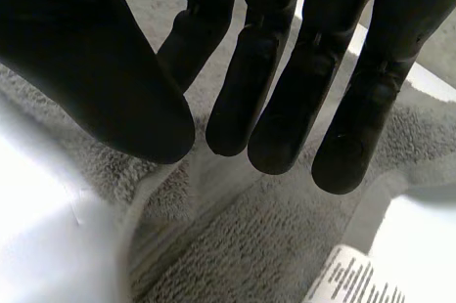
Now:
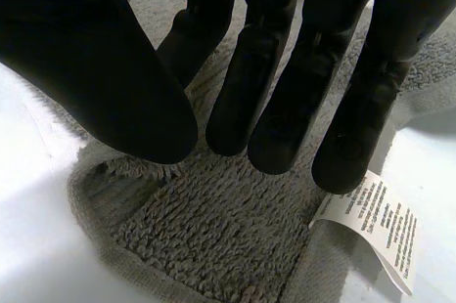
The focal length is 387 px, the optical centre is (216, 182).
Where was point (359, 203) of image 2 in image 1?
[345, 287]
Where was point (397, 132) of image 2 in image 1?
[392, 200]
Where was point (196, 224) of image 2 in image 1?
out of view
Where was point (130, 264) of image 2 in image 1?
out of view
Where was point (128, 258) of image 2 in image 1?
out of view
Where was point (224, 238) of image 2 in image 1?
out of view
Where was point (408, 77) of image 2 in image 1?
[407, 152]
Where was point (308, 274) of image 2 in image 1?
out of view
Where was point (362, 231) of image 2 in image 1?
out of view
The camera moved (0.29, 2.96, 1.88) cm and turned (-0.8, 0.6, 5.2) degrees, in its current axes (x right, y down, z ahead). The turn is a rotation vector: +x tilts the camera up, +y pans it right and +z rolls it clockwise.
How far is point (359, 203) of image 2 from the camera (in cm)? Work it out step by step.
Match in image 1: (345, 287)
Lens distortion: small
Corrected for the turn = (345, 287) rotated by (0.8, -0.6, -5.2) degrees = (349, 269)
Disparity in y = 269 - 203 = 66 px
Pixels from centre = 269 - 182 = 87 px
Depth = (focal length × move down - pixels from centre × move ahead) / disparity = (387 × 2.96 - 87 × 1.88) / 66 = (1145.52 - 163.56) / 66 = 981.96 / 66 = 14.9 cm
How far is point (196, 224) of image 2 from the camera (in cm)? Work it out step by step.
Match in image 1: out of view, so can't triangulate
Depth by eye ≈ 11.9 cm
